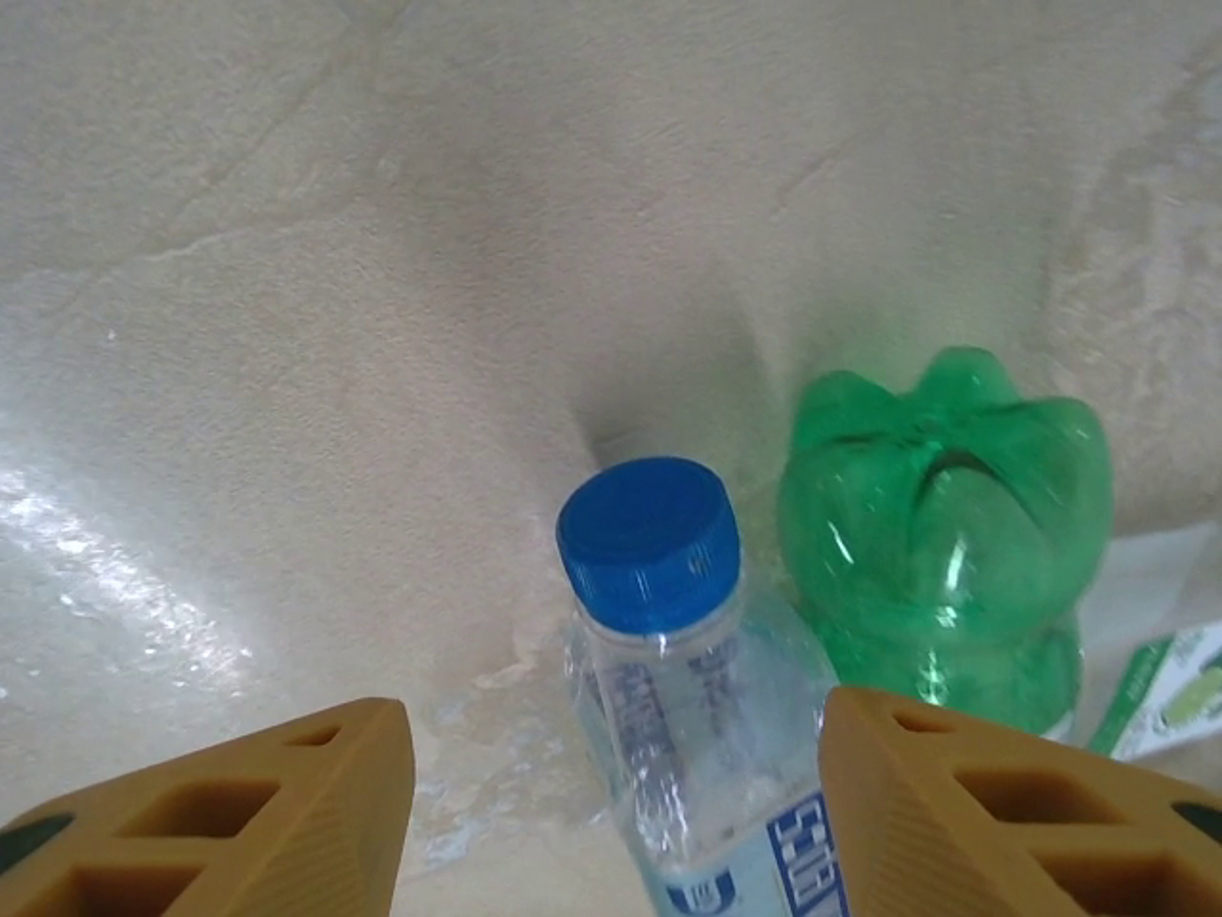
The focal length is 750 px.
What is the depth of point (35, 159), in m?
0.10
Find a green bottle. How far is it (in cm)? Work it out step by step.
Location: (944, 514)
Edges: (777, 494), (1101, 558)
Span in the image = √((1101 - 777)² + (558 - 494)²) = 330 px
True span ≈ 6.1 cm
Depth = focal length × true span / span in the image = 750 × 6.1 / 330 = 13.9 cm
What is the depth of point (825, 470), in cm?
14.0
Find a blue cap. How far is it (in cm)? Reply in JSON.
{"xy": [650, 545], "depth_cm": 12.6}
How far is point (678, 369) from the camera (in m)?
0.15
